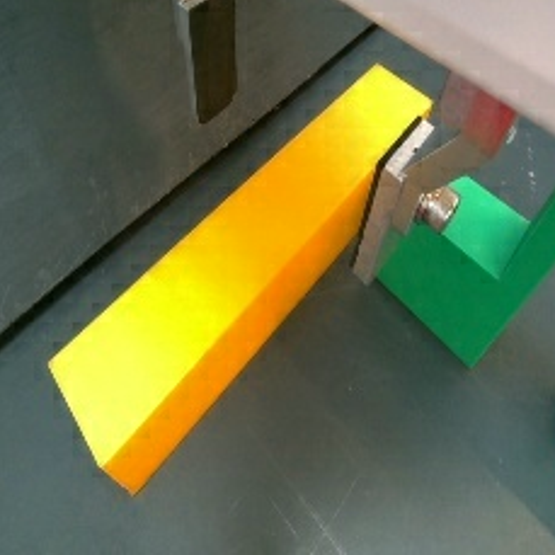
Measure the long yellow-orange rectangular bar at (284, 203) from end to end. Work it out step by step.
Actual size ≈ 19.6 cm
Edges: (85, 438), (393, 76)
Size in the image = sqrt((393 - 85)^2 + (438 - 76)^2) = 475 px
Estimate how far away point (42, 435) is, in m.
0.158
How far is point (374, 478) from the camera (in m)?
0.151
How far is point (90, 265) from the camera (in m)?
0.197
